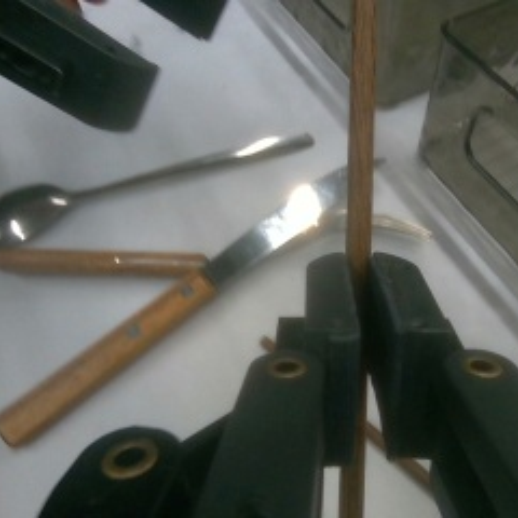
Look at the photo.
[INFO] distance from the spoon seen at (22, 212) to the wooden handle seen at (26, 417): 10.8 centimeters
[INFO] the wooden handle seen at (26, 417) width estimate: 1.5 centimeters
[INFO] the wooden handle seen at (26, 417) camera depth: 18.0 centimeters
